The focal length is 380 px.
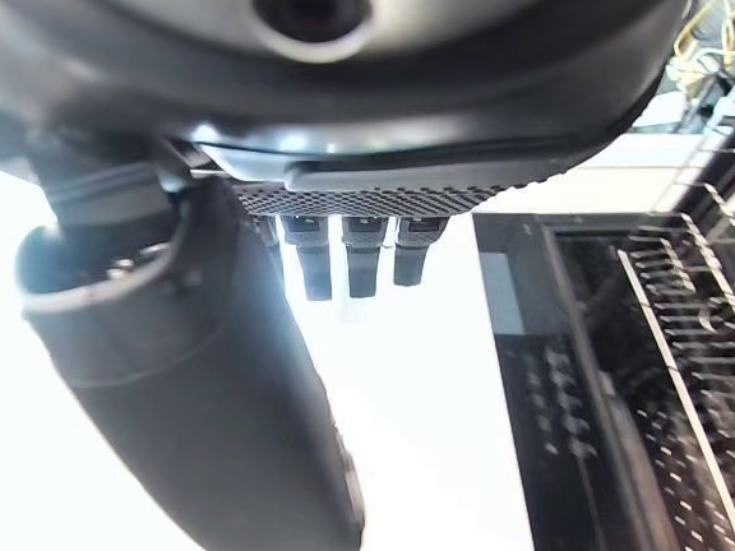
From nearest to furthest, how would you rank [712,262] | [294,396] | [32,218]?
[294,396] < [32,218] < [712,262]

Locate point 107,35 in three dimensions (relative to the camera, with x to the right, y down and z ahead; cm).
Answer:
(-2.6, -2.5, 3.8)

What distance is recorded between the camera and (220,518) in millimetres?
63

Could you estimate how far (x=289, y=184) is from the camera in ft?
0.190

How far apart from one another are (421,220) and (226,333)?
9.3cm

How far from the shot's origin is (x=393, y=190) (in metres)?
0.070

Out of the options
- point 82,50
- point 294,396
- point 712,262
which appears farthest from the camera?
point 712,262

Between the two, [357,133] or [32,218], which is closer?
[357,133]

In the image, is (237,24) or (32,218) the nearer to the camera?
(237,24)

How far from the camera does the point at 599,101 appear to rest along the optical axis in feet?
0.180

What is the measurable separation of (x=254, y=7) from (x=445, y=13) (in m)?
0.022

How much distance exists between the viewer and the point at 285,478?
0.220 feet

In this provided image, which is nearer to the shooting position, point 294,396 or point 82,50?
point 82,50

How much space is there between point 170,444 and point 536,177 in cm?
7.1

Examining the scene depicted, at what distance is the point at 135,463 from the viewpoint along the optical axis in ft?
0.170

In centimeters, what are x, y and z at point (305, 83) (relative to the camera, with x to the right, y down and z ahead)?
(-0.7, -2.2, 4.5)

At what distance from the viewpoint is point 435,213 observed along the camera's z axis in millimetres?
110

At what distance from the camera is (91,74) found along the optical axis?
0.130 ft

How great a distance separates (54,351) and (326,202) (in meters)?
0.060

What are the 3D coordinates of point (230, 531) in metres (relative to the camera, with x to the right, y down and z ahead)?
(-0.024, 0.044, 0.065)

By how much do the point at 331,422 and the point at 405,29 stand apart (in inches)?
2.74

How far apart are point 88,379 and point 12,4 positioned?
0.041 meters

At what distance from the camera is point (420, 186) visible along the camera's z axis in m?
0.066
